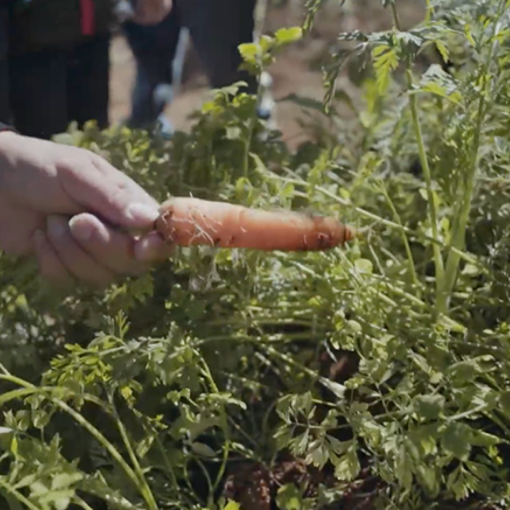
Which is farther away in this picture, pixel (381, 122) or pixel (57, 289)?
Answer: Pixel (381, 122)
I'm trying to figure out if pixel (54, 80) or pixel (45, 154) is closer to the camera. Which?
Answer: Pixel (45, 154)
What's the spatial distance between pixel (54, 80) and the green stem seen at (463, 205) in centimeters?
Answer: 40.1 cm
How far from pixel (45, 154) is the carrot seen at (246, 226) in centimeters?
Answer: 14.6 cm
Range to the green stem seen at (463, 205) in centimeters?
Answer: 80.0 cm
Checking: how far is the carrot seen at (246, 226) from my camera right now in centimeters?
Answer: 79.3 cm
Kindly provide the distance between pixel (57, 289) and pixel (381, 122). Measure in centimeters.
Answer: 34.2 cm
